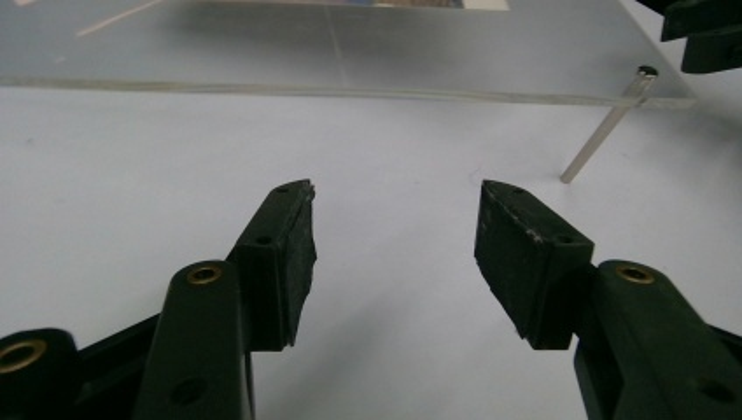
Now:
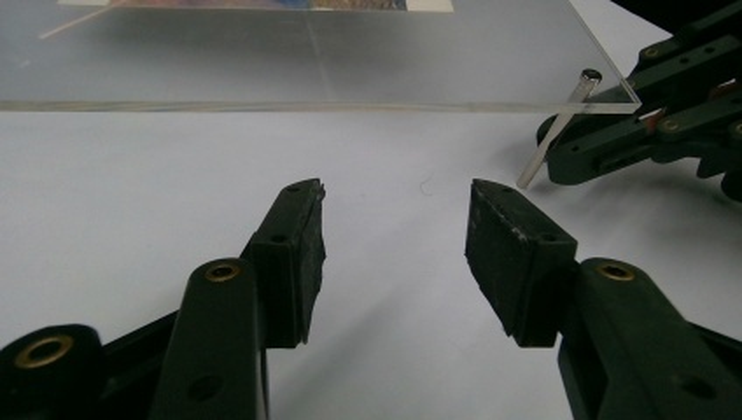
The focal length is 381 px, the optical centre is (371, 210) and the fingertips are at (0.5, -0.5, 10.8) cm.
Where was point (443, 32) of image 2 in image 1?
[496, 29]
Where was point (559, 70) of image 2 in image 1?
[612, 67]
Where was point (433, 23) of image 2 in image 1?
[487, 21]
